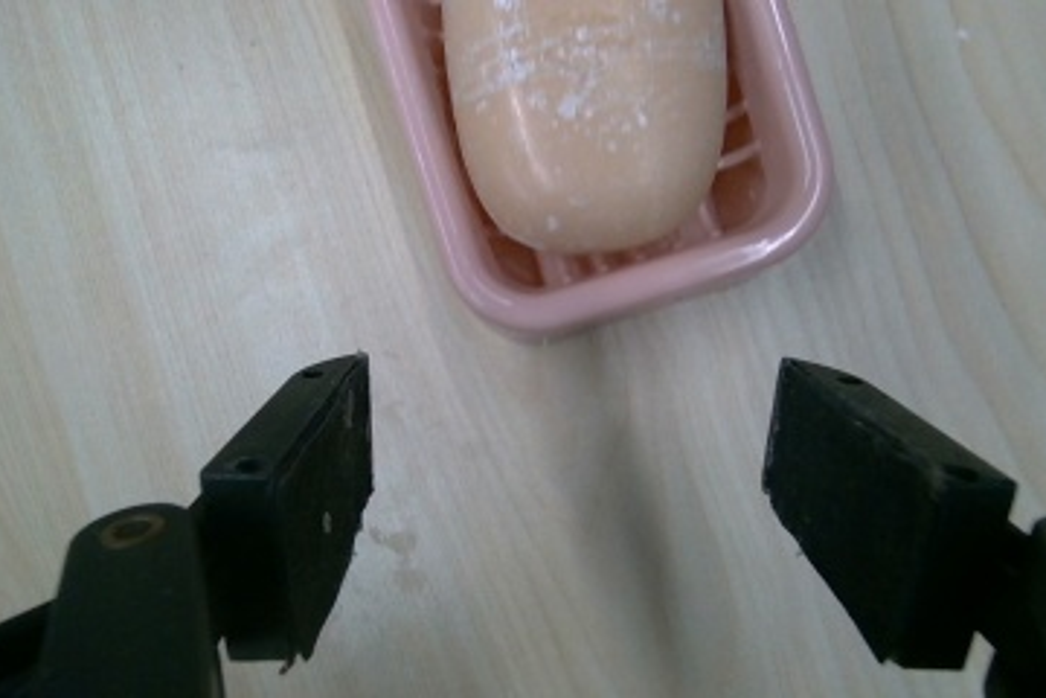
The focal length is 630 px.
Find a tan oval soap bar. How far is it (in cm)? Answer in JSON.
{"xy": [588, 79], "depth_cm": 12.0}
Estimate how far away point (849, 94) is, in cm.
16.1
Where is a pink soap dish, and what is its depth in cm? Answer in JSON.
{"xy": [544, 295], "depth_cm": 13.4}
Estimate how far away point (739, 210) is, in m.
0.145
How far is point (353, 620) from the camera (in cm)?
17.0
